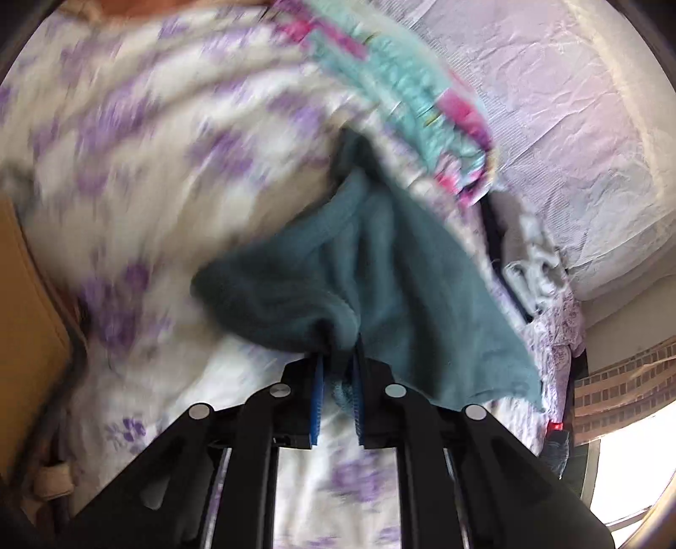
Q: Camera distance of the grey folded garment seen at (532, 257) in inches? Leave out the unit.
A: 14
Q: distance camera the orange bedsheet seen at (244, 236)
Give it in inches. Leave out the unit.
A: Not visible.
